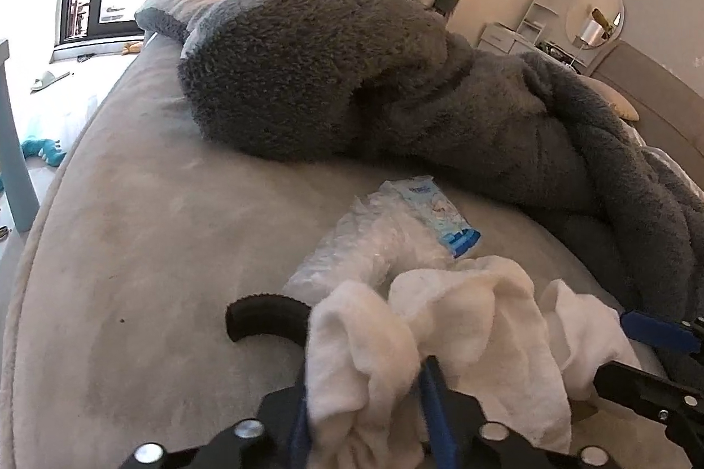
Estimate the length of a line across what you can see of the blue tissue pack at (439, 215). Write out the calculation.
True size ~ 6.8 cm
Edges: (402, 180), (472, 245)
Size in the image = sqrt((472 - 402)**2 + (245 - 180)**2) = 96 px
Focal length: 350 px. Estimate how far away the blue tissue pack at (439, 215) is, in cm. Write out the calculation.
Distance = focal length * true size / size in the image = 350 * 6.8 / 96 = 24.8 cm
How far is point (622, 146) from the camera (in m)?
0.265
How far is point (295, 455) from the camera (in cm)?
7.3
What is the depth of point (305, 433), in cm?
8.6
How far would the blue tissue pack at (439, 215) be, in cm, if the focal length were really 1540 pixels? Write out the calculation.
Distance = focal length * true size / size in the image = 1540 * 6.8 / 96 = 109.1 cm
